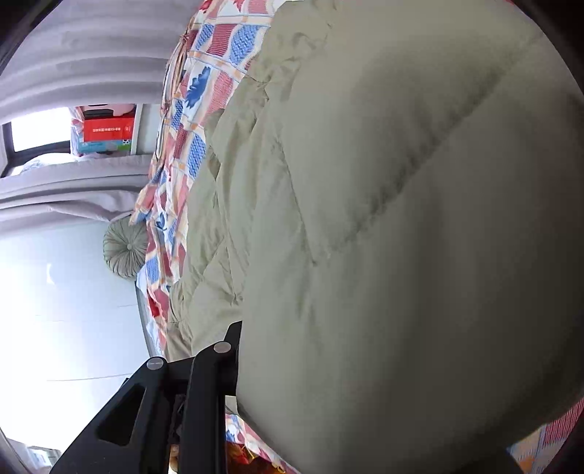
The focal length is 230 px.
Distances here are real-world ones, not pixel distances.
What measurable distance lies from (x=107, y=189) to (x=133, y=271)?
488 millimetres

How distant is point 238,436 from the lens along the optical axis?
486mm

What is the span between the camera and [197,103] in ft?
1.381

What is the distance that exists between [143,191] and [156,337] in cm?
64.7

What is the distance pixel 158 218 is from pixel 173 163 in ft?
1.265

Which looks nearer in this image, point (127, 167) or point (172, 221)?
point (172, 221)

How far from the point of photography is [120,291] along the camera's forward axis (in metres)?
0.961

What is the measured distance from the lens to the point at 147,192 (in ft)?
2.734

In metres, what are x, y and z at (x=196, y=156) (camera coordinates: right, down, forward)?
(-0.214, -0.225, 0.478)

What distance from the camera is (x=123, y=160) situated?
0.936 meters

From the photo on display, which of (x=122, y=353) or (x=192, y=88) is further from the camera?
(x=122, y=353)

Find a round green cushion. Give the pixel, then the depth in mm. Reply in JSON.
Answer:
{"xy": [124, 248], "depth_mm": 998}

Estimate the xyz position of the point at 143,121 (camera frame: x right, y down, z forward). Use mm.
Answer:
(-751, -674, 863)

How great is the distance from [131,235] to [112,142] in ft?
2.088

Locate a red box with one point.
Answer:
(106,128)

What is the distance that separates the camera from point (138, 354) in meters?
0.882

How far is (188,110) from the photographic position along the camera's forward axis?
0.449 metres

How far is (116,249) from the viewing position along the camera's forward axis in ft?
3.163
